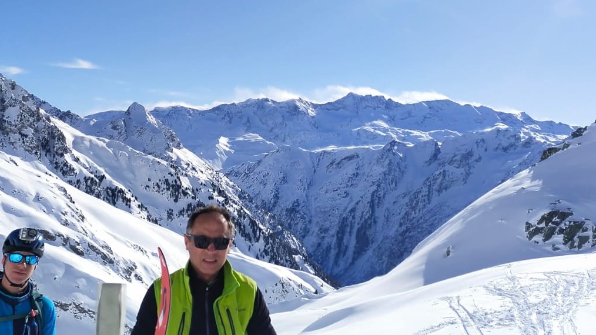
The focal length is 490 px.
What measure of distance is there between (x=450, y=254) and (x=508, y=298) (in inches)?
1540

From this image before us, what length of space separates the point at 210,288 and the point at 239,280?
0.27 meters

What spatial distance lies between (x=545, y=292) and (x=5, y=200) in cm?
7871

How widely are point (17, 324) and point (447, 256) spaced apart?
63.7 m

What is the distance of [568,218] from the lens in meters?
59.2

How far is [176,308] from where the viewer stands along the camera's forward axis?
3945 mm

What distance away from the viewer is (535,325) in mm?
19884

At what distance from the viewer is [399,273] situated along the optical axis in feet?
231

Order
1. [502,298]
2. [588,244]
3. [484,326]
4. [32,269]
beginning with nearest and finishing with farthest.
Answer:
[32,269], [484,326], [502,298], [588,244]

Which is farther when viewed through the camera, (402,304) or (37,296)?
(402,304)

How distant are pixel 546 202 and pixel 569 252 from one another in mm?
13691

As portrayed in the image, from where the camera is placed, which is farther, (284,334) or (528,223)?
(528,223)

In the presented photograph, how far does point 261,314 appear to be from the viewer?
4.46 m

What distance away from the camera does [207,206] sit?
162 inches

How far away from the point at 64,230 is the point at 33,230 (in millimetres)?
81300

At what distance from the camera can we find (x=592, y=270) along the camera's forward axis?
31.4m

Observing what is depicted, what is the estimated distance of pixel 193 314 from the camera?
402 cm

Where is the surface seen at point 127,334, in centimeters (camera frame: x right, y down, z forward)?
(-2171, 2109, 6209)

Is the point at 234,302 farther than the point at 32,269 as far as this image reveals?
No

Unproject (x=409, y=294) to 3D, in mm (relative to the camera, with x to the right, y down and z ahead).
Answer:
(8565, 9809, 39441)

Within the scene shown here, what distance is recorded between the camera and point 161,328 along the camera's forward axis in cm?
384

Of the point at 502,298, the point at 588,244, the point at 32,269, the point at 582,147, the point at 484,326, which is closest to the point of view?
the point at 32,269

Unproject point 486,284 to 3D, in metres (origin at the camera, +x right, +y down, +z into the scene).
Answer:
(11.76, 7.29, 32.14)
